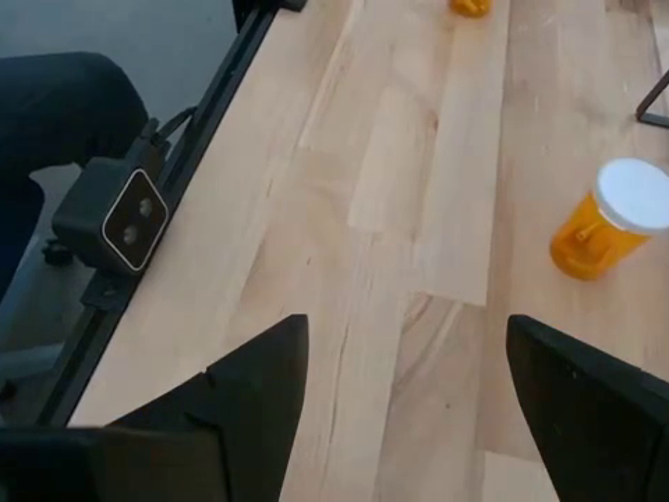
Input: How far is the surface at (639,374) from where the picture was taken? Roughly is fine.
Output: Roughly 0.07 m.
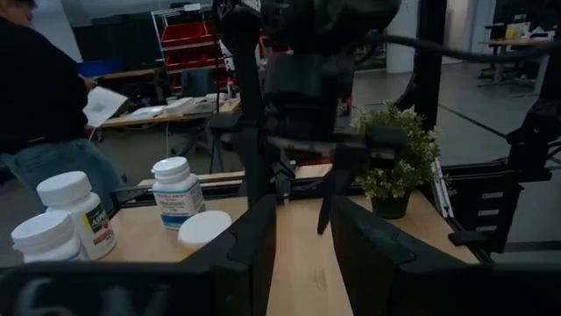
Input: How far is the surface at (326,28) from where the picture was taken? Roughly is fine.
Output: Roughly 0.22 m.
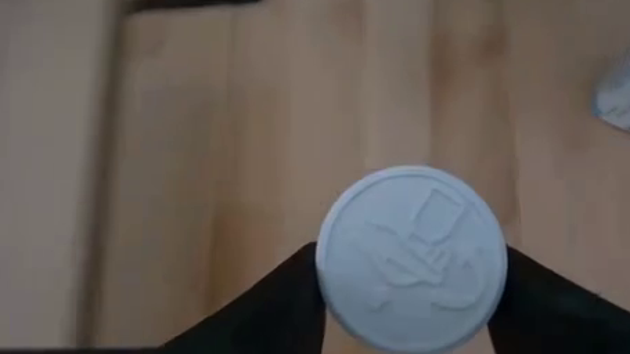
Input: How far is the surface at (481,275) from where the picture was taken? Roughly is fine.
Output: Roughly 0.08 m.
